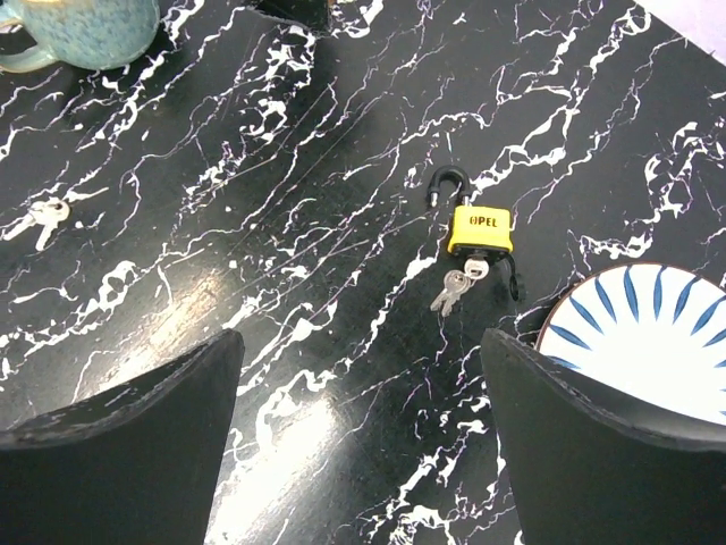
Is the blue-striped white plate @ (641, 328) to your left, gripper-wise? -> no
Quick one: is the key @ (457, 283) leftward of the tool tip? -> no
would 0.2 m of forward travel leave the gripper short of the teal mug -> yes
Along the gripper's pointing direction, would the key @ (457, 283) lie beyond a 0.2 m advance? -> no
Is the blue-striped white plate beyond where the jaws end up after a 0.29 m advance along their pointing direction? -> no
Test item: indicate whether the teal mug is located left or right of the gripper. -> left
